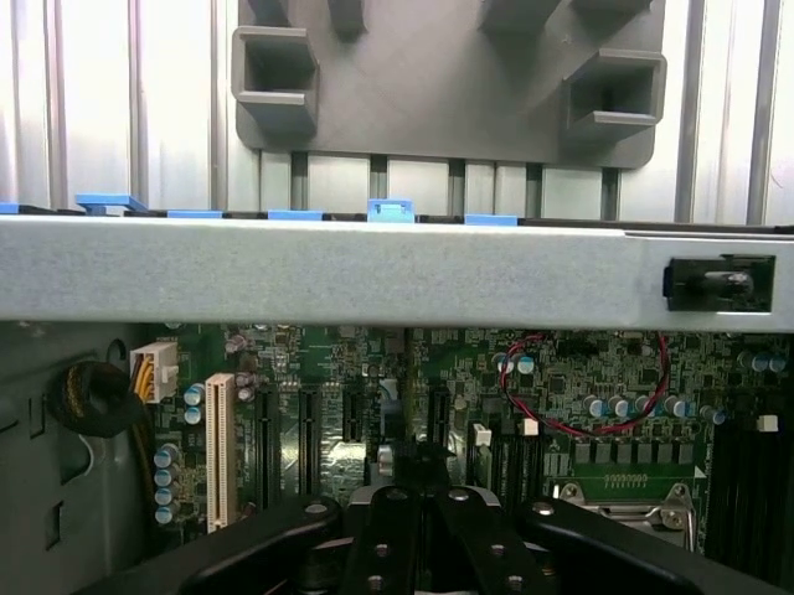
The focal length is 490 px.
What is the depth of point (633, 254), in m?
0.081
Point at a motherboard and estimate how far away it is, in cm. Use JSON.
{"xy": [318, 389], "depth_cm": 23.3}
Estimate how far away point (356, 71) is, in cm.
23.5
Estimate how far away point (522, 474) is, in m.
0.239
